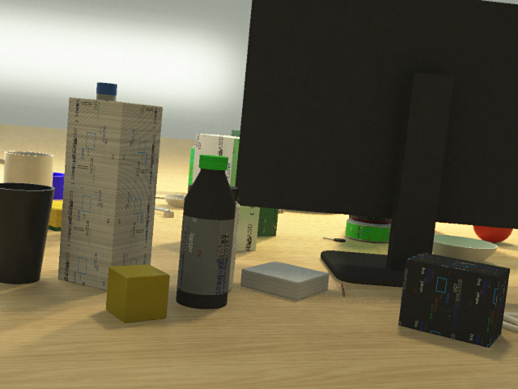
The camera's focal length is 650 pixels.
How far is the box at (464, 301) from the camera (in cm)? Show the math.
Real size ≈ 10.2 cm
Endpoints: (403, 290), (504, 309)
Size in pixels = √((504 - 403)² + (309 - 290)²) = 103 px
Distance from the camera = focal length × real size / size in pixels = 650 × 10.2 / 103 = 64.4 cm
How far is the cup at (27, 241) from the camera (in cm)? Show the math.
Real size ≈ 11.3 cm
Endpoints: (27, 183), (27, 283)
Size in pixels = 283 - 183 = 100 px
Distance from the camera = focal length × real size / size in pixels = 650 × 11.3 / 100 = 73.5 cm
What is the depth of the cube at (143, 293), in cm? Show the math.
Real size ≈ 5.9 cm
Endpoints: (107, 293), (167, 293)
Size in pixels = 167 - 107 = 60 px
Distance from the camera = focal length × real size / size in pixels = 650 × 5.9 / 60 = 63.9 cm
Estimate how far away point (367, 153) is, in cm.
89.7
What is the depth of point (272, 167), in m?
0.89
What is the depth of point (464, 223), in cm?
91.8
